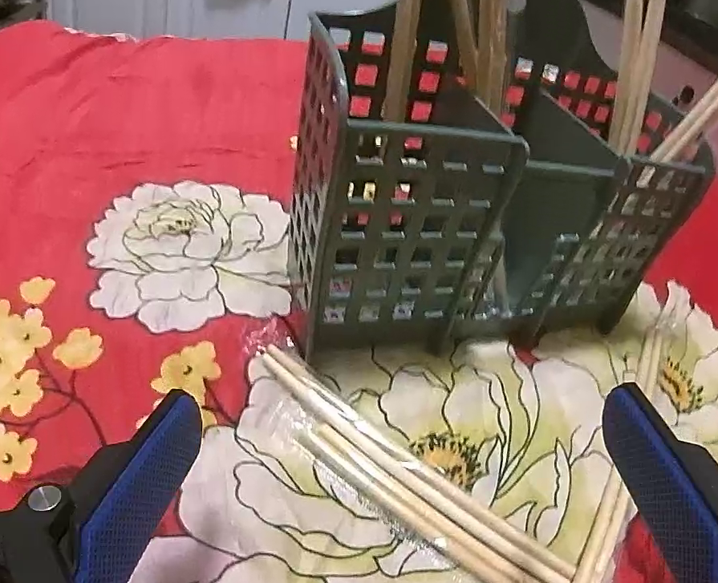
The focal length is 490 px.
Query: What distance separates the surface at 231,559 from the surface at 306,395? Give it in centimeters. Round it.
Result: 7cm.
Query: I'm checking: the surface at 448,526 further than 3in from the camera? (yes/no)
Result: Yes.
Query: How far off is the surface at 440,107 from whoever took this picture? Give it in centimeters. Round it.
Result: 20cm.
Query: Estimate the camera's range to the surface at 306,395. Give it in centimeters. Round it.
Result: 18cm.
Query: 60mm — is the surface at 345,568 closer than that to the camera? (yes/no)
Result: No.
